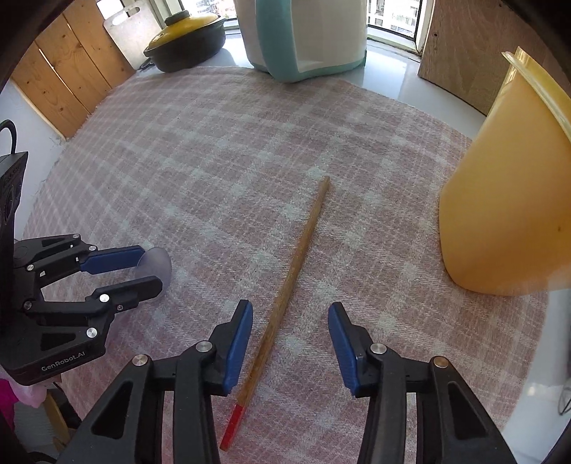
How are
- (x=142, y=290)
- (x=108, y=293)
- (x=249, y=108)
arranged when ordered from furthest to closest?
(x=249, y=108), (x=142, y=290), (x=108, y=293)

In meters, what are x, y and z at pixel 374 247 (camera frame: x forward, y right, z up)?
(0.143, 0.060, 0.000)

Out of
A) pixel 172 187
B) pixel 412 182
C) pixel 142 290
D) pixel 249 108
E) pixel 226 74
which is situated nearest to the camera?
pixel 142 290

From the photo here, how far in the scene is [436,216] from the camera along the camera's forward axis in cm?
14.4

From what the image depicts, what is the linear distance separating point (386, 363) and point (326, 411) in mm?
83

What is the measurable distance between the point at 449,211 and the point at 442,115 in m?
0.164

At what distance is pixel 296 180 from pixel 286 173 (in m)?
0.011

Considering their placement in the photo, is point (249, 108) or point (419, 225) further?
point (249, 108)

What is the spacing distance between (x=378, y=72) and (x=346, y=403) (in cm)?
36.8

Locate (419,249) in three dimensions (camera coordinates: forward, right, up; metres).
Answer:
(0.139, 0.095, -0.001)

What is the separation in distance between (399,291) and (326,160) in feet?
0.378

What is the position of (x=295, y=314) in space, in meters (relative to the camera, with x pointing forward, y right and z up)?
(0.136, 0.005, -0.042)

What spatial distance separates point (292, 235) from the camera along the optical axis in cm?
15.2

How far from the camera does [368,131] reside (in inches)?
6.82

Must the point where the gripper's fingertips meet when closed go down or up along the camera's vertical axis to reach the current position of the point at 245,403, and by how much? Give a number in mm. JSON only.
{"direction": "down", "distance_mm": 68}

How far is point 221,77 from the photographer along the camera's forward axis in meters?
0.233

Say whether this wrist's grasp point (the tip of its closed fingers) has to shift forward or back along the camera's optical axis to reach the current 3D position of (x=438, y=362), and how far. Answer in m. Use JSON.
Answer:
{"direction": "back", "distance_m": 0.067}

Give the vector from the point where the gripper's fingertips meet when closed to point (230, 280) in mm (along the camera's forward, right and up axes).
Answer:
(19, -40, 14)

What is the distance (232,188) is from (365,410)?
0.193 m

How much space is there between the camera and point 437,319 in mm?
122

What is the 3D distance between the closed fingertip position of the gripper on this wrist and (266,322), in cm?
2.0

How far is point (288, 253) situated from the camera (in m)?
0.149

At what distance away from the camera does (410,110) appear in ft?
0.589

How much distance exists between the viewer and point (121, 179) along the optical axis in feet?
0.647

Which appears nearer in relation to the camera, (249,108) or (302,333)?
(302,333)

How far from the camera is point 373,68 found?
0.216 meters
